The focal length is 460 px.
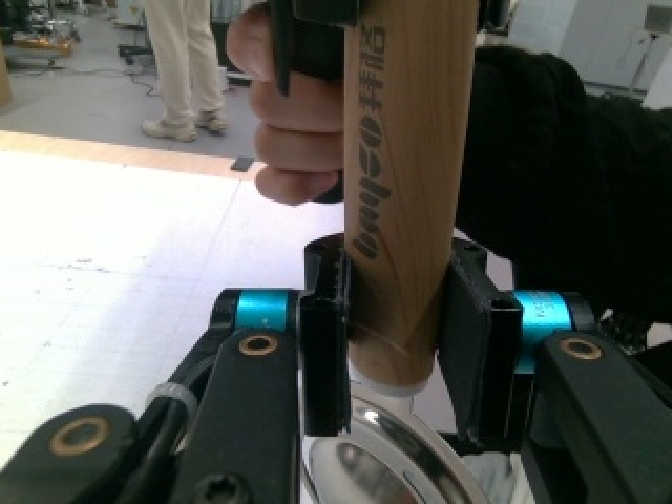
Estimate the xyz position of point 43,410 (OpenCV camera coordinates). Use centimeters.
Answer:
(-15.4, 8.4, 24.2)

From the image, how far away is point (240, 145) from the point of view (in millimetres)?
2295

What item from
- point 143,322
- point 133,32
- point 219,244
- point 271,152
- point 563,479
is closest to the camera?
point 563,479

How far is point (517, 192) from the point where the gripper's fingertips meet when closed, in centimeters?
16.1

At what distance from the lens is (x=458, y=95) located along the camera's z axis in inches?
3.04

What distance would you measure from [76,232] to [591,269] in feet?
1.273

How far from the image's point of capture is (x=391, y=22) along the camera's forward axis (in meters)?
0.071

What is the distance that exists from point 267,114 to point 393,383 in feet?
0.362

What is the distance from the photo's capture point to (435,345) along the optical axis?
0.096 meters

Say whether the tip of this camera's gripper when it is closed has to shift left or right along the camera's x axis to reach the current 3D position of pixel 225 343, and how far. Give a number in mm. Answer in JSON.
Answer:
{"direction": "left", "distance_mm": 29}

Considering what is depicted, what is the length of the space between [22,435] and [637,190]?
13.70 inches

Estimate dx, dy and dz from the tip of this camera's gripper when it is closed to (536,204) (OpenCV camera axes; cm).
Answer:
(9.9, -3.4, 13.7)

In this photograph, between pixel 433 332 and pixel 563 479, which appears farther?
pixel 433 332

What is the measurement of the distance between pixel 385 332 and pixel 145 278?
0.971 feet

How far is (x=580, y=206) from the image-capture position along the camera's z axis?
24.7 centimetres

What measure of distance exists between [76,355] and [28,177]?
268 mm

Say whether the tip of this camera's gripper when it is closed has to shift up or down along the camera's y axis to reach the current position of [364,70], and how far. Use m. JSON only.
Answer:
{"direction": "up", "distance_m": 0.038}

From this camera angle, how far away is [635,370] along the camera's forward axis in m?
0.064

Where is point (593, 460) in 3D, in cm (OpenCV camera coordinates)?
(3.1, 2.5, 5.4)

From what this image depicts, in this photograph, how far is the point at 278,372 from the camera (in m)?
0.064

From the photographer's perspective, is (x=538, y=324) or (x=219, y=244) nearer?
(x=538, y=324)

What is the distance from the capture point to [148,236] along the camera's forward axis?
39.4 cm

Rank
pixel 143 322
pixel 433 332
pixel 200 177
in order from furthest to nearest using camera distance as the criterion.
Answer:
pixel 200 177, pixel 143 322, pixel 433 332

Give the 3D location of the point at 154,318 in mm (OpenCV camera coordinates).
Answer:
(-123, 45, 312)

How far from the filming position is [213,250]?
1.276 ft

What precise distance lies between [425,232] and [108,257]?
0.339 meters

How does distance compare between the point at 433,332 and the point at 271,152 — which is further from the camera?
the point at 271,152
